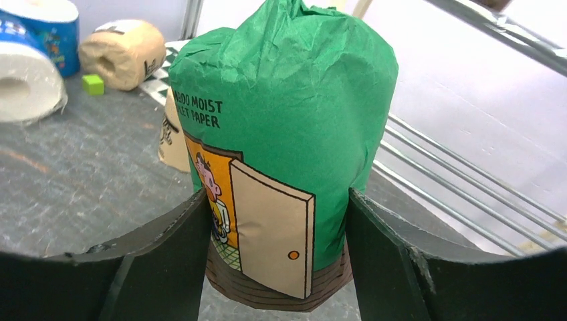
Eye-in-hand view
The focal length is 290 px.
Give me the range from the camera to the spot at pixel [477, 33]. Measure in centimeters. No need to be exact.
54 centimeters.
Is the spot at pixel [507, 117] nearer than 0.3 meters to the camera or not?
No.
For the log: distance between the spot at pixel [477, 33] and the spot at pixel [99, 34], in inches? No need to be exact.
27 inches.
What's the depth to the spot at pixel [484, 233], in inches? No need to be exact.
26 inches.
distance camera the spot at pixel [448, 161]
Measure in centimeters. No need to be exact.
65 centimeters.
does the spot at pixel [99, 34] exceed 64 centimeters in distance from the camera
No.
